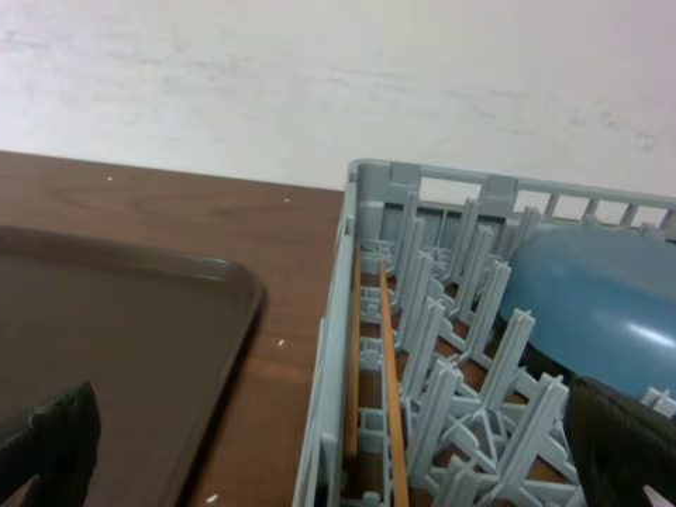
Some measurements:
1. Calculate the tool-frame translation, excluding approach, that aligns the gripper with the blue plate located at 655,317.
Right 0.178 metres; down 0.067 metres.
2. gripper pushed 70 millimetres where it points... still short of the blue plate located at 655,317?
Yes.
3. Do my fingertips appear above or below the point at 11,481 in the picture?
Above.
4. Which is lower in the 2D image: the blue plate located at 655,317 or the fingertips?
The fingertips.
